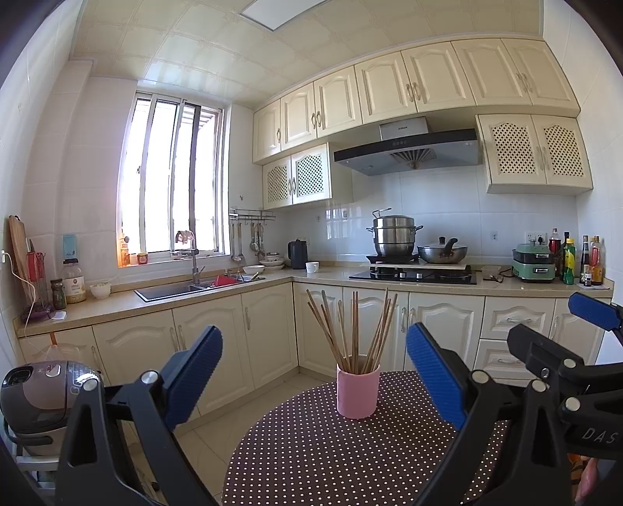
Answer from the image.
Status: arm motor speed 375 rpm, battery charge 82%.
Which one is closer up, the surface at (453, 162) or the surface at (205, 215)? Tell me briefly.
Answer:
The surface at (453, 162).
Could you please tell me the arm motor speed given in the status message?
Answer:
375 rpm
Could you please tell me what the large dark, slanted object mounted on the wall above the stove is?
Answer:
A range hood
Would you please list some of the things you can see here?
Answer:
Cabinets, window, sink, faucet, stove, pots, bottles, table, chopsticks
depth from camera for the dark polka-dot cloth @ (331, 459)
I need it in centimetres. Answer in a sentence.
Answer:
I'd say 28 cm.
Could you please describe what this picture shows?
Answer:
It shows a bright kitchen with cream cabinets, a window over the sink, a stove under a range hood, and a table in front, with parts of black and blue grippers at the edges.
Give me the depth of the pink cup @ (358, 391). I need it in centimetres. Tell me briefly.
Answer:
Around 37 cm.
